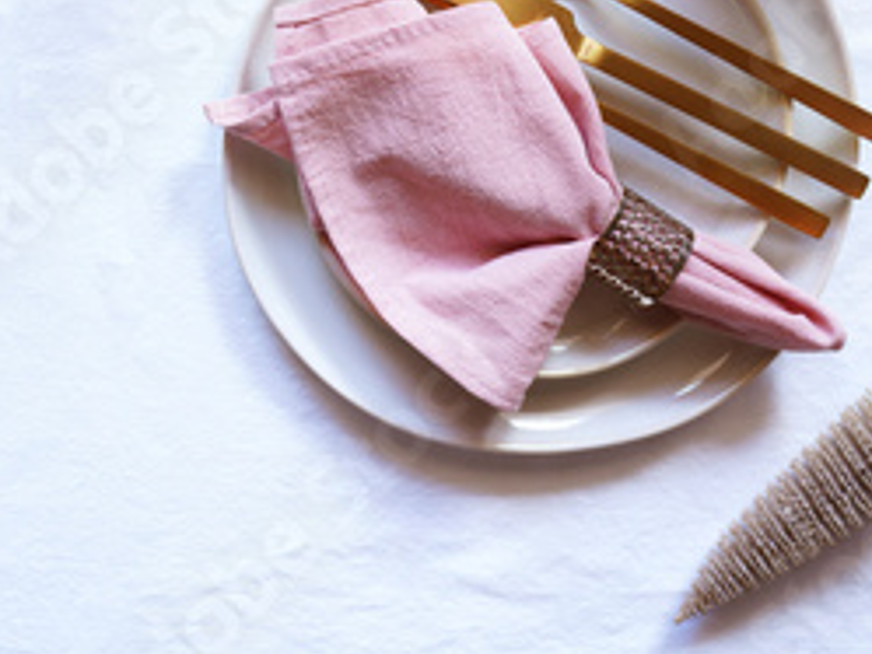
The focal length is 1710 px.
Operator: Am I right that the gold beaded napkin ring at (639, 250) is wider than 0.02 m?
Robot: yes
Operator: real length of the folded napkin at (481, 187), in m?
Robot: 0.256 m
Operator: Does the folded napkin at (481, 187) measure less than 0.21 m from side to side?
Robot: yes
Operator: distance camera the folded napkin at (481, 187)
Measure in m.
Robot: 0.704 m
